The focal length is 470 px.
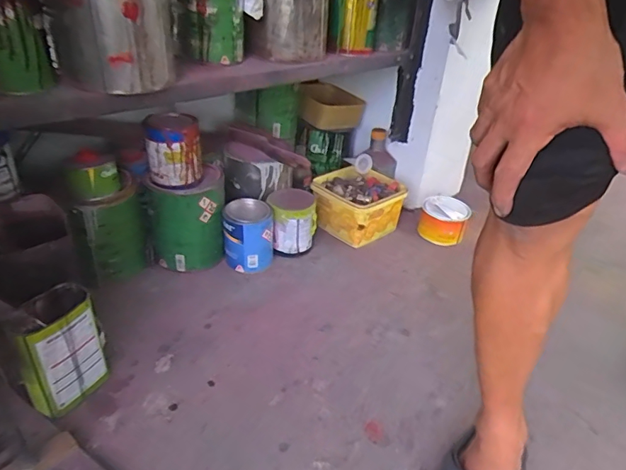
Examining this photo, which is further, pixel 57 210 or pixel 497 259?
pixel 57 210

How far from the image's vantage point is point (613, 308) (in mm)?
1131

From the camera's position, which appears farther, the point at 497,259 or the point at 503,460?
the point at 503,460

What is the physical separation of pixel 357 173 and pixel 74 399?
2.728 feet

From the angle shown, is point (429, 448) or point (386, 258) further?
point (386, 258)

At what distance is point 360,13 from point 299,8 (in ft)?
0.535

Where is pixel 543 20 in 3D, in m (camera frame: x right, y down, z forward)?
(0.180, -0.168, 0.362)

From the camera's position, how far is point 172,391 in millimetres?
795

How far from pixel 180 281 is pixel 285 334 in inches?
11.89

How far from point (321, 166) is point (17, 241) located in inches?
29.54

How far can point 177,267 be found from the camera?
1070 millimetres

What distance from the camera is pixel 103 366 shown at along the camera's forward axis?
79.3cm

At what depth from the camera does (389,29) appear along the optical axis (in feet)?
3.558

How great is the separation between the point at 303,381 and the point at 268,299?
235 millimetres

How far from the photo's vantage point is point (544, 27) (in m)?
0.363

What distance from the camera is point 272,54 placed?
3.141ft

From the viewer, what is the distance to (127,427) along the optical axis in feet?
2.426

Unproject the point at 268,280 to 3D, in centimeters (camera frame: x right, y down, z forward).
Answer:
(-9.9, 10.2, 105.4)

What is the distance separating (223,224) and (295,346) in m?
0.321

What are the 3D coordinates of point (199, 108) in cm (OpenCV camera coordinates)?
(-26.1, -28.9, 108.9)

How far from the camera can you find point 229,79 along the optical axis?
0.858 meters

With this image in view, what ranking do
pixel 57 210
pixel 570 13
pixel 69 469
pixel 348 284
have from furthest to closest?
pixel 348 284 > pixel 57 210 > pixel 69 469 > pixel 570 13

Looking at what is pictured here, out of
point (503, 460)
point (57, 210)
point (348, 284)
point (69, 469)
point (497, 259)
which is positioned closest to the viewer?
point (497, 259)
